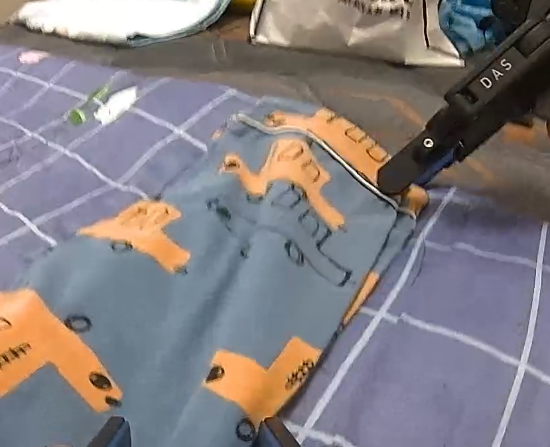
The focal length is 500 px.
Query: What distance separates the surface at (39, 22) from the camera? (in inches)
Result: 37.6
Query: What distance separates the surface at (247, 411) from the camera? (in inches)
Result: 6.5
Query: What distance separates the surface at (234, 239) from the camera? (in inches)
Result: 9.8
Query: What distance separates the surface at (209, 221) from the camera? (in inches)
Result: 10.0
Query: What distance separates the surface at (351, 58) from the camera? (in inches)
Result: 28.0
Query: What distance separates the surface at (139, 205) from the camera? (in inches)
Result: 10.4
